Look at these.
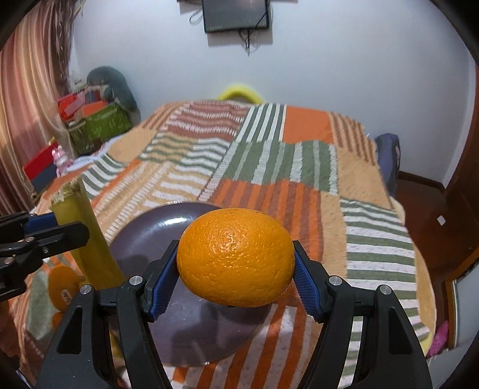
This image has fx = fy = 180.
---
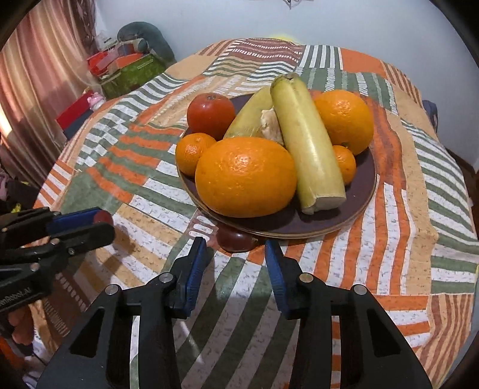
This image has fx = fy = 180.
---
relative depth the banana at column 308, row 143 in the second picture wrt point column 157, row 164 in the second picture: -8.4 centimeters.
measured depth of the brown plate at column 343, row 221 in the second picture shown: 11.0 centimeters.
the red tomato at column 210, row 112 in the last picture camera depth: 15.4 centimeters.
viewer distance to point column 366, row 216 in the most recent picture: 12.6 centimeters.
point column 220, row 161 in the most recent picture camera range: 9.8 centimeters.
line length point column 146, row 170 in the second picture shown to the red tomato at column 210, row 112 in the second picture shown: 9.7 centimeters.
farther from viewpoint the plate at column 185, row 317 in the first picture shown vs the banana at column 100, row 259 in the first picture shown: The plate.
